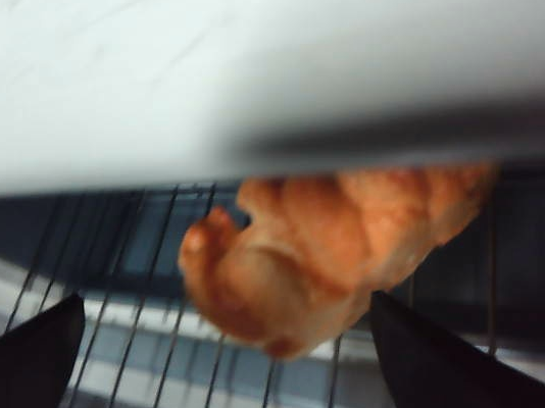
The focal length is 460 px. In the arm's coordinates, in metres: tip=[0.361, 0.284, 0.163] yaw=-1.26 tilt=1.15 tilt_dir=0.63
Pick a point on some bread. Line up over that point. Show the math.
Bread: at (283, 283)
Where the gripper would land: (230, 307)
Error right in the image: about 0.010 m
Error up in the image: about 0.009 m
Image right, in the arm's axes = (cos(yaw), sin(yaw)) = (cos(-1.26), sin(-1.26)) = (0.306, -0.952)
Image up, in the arm's axes = (-sin(yaw), cos(yaw)) = (0.952, 0.306)
Move = error right * image right + error up * image up = 0.010 * (0.306, -0.952) + 0.009 * (0.952, 0.306) = (0.012, -0.007) m
Target = tip + move = (0.361, 0.284) + (0.012, -0.007) = (0.373, 0.277) m
Distance to move = sqrt(0.012^2 + (-0.007)^2) = 0.014 m
Already lined up (within 0.02 m)? 0.014 < 0.02, so yes
